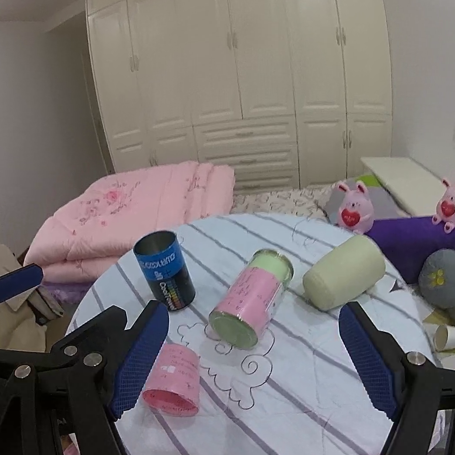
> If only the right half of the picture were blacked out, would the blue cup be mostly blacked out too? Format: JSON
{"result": "no"}
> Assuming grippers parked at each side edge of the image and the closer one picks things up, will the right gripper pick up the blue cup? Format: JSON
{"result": "no"}
